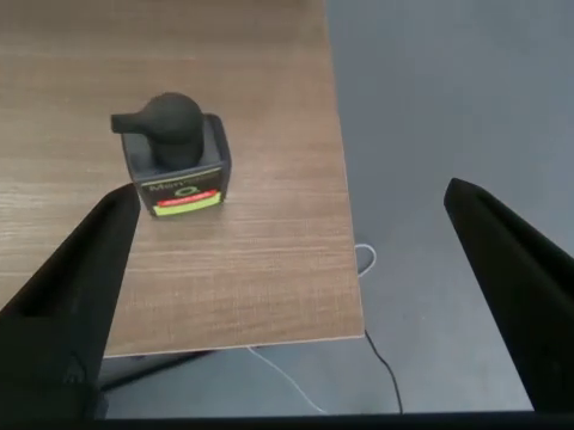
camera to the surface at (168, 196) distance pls Depth: 27.0cm.
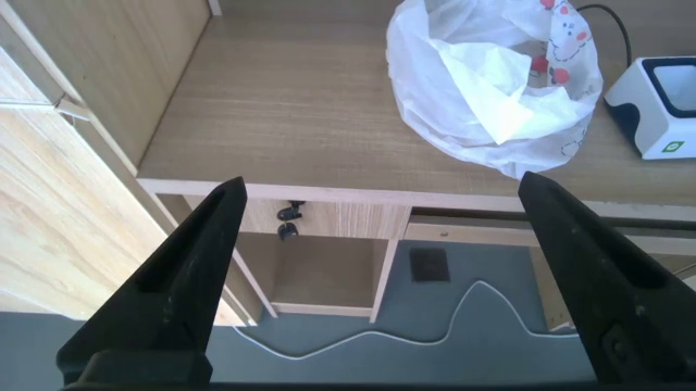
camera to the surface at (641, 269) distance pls Depth: 8.3cm.
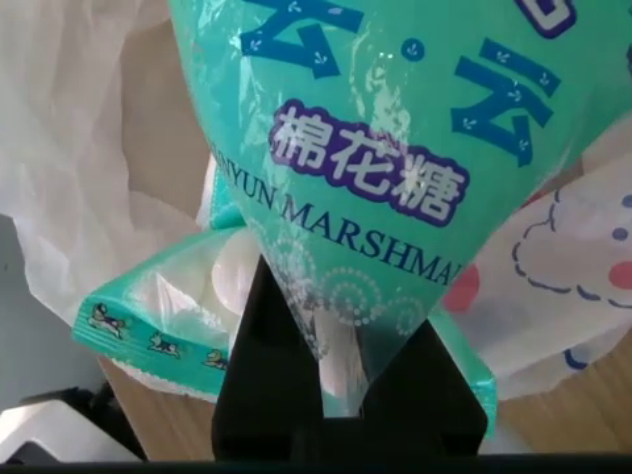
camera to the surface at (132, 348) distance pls Depth: 11.9cm.
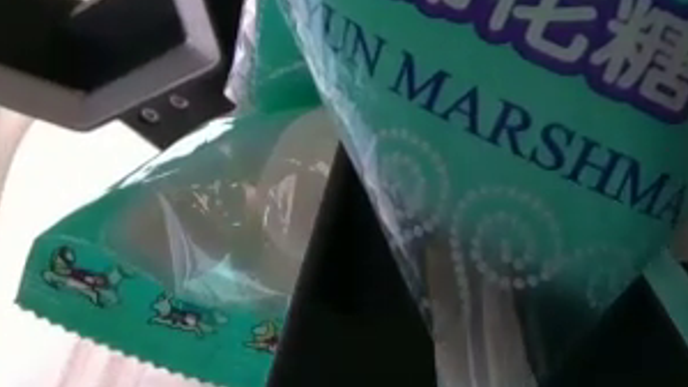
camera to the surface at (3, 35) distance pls Depth: 33.4cm.
